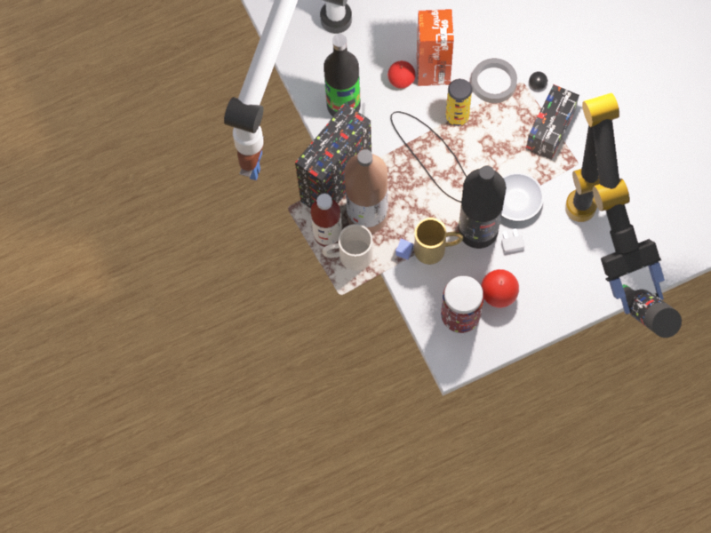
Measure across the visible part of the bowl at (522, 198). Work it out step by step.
Physical size ≈ 10.2 cm
Opposite edges: (522, 220), (523, 173)
Size in the image = √((523 − 522)² + (220 − 173)²) = 47 px
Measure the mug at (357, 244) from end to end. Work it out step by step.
Physical size ≈ 8.6 cm
Opposite edges: (341, 261), (370, 232)
Size in the image = √((370 − 341)² + (261 − 232)²) = 41 px
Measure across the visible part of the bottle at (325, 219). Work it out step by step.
Physical size ≈ 5.9 cm
Opposite edges: (312, 221), (340, 218)
Size in the image = √((340 − 312)² + (221 − 218)²) = 28 px
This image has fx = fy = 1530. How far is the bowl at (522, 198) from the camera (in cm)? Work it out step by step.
Depth = focal length × physical size / size in the image = 1530 × 10.2 / 47 = 332.0 cm
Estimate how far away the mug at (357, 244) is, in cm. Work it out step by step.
Depth = focal length × physical size / size in the image = 1530 × 8.6 / 41 = 320.9 cm
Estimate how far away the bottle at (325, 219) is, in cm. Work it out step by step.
Depth = focal length × physical size / size in the image = 1530 × 5.9 / 28 = 322.4 cm
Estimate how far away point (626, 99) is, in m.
3.388
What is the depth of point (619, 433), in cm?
404.1
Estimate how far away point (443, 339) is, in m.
3.208
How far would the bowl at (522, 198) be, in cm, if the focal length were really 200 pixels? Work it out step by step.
Depth = focal length × physical size / size in the image = 200 × 10.2 / 47 = 43.4 cm
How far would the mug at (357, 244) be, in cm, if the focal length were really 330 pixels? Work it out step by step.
Depth = focal length × physical size / size in the image = 330 × 8.6 / 41 = 69.2 cm
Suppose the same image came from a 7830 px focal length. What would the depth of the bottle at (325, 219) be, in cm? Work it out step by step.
Depth = focal length × physical size / size in the image = 7830 × 5.9 / 28 = 1649.9 cm
